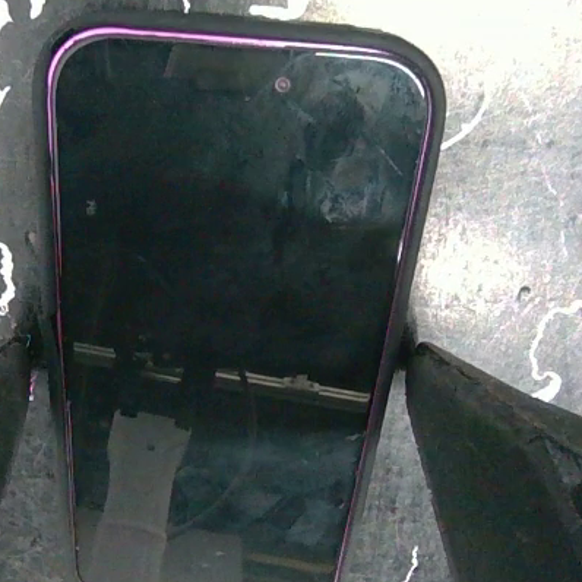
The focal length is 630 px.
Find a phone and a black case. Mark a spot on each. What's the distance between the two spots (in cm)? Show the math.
Phone: at (243, 130), depth: about 11.9 cm
Black case: at (225, 25), depth: about 11.5 cm
Offset across the image: about 1.8 cm
Depth offset = 11.9 - 11.5 = 0.4 cm
Total distance = sqrt(offset across the image^2 + depth offset^2) = sqrt(1.8^2 + 0.4^2) = 1.8 cm
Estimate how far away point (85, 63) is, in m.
0.113
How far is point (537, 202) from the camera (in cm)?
13.5
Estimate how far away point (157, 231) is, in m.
0.127
